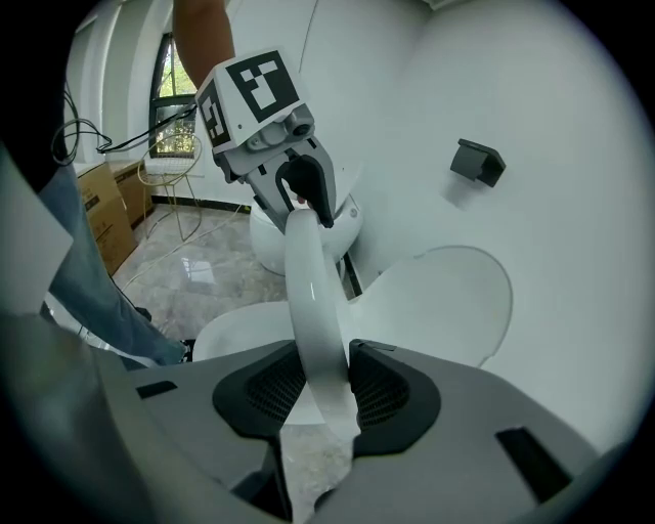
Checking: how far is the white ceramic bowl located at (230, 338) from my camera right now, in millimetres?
Depth: 371 mm.
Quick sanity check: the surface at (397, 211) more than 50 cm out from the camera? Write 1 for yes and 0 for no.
1
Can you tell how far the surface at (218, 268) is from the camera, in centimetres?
Around 90.8 cm.
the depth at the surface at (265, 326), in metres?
I'd say 0.447 m.
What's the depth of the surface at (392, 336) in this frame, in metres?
Somewhere near 0.374 m.
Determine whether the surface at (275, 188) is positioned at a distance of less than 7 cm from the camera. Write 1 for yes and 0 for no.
0
